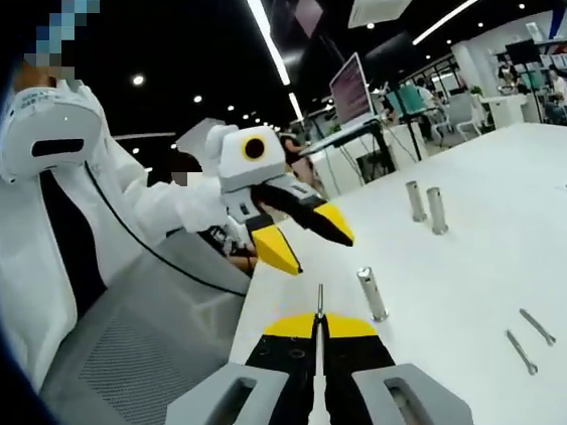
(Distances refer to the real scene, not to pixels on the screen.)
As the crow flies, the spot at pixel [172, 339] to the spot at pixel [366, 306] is twenty-five centimetres.
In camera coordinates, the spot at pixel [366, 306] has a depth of twenty centimetres.
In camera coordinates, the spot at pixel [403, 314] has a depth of seventeen centimetres.
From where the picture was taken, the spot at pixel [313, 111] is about four hundred seventy-eight centimetres away.
